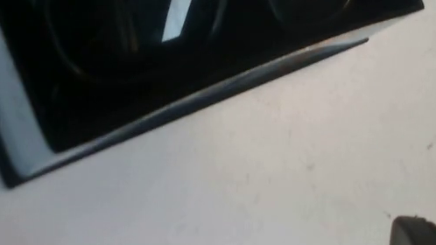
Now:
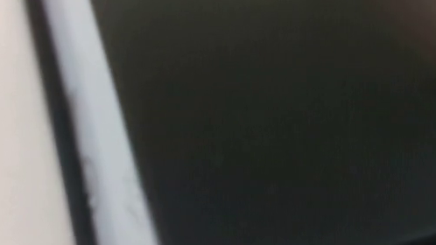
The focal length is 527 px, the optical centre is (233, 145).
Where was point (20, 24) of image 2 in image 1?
out of view
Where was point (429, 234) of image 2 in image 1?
on the gripper
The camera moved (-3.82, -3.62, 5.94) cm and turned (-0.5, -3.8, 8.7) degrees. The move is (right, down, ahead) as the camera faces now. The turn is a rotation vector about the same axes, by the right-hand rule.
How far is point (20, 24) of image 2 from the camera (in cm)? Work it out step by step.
In image 1: out of view, so can't triangulate
Depth by eye ≈ 11.3 cm
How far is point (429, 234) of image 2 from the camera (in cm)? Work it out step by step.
In image 1: it moves with the camera, so can't triangulate
Depth by eye ≈ 9.0 cm
